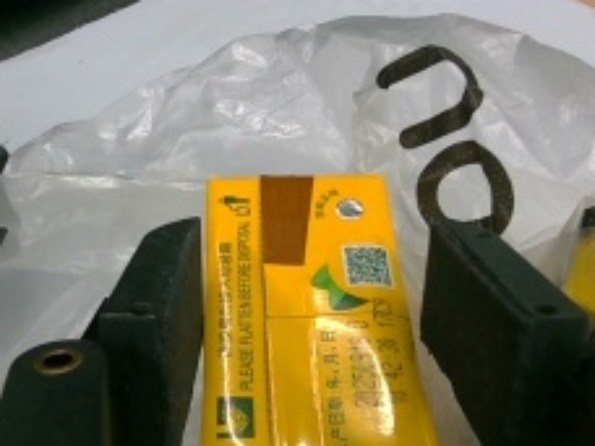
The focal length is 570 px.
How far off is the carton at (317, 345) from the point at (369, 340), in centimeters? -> 0.9
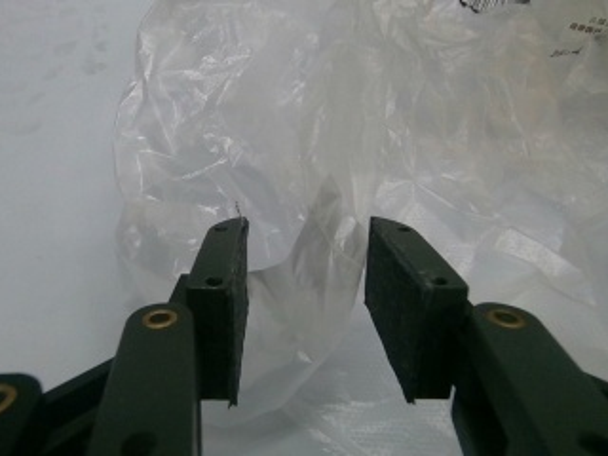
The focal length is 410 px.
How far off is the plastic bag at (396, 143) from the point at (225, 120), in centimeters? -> 7.9
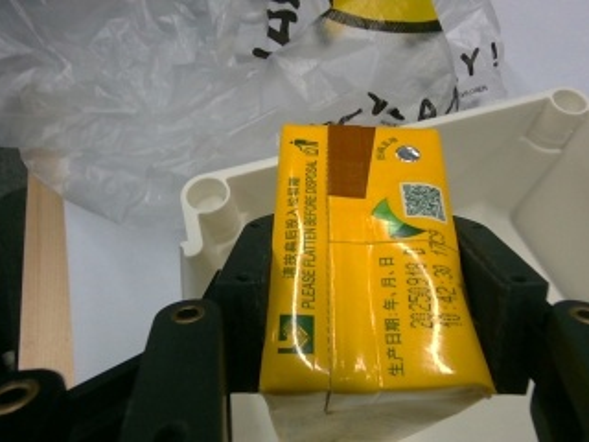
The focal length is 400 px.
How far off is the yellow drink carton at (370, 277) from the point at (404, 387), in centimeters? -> 2.2
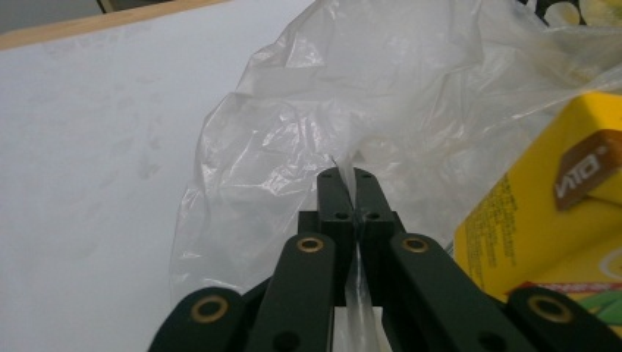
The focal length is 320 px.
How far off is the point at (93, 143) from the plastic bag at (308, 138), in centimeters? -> 14.3
